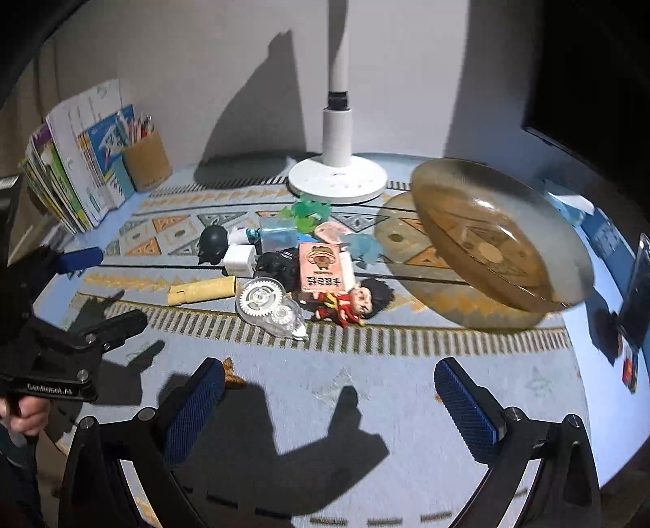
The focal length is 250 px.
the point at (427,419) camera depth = 16.7 cm
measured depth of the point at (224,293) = 23.5 cm
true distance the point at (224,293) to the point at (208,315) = 2.7 cm
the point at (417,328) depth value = 21.9 cm
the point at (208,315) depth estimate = 22.7 cm
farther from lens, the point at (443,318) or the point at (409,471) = the point at (443,318)
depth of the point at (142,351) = 19.8 cm
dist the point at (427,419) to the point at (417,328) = 8.4 cm
